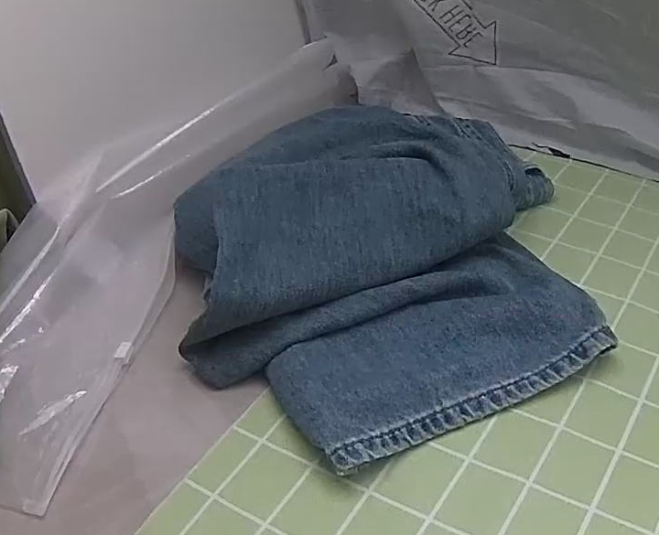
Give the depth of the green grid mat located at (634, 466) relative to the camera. Approximately 35.0 centimetres.
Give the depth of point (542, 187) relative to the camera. Approximately 58.1 centimetres.
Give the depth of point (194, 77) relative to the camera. Approximately 67.6 centimetres.
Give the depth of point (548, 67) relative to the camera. Approximately 66.2 centimetres.
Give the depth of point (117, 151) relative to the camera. Approximately 60.3 centimetres.
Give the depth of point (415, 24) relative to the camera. Approximately 71.7 centimetres.
